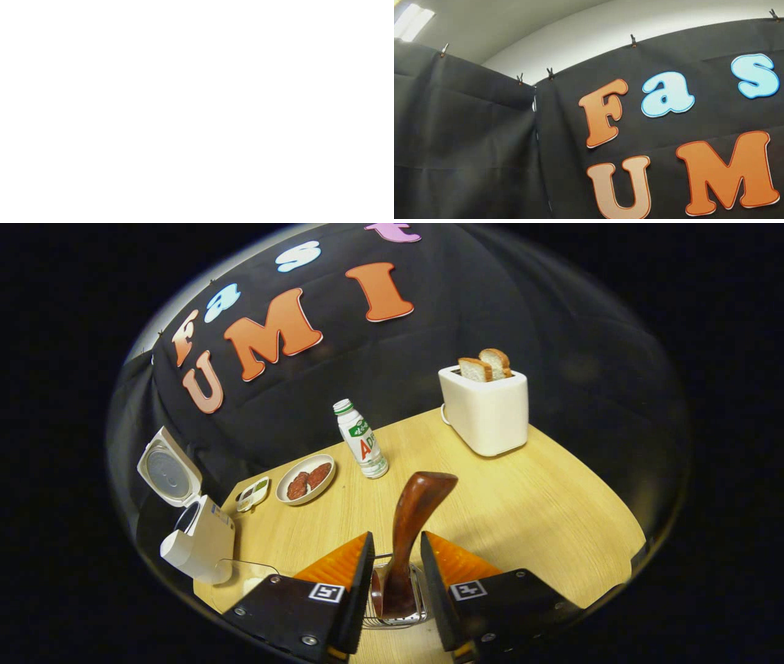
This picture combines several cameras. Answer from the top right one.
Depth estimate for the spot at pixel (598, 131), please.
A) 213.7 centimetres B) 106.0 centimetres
B

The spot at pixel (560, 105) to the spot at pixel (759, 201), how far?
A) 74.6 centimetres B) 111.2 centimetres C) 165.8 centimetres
B

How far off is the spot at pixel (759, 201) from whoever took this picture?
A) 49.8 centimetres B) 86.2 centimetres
A

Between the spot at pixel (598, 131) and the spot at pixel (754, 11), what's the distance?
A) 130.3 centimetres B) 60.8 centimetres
A

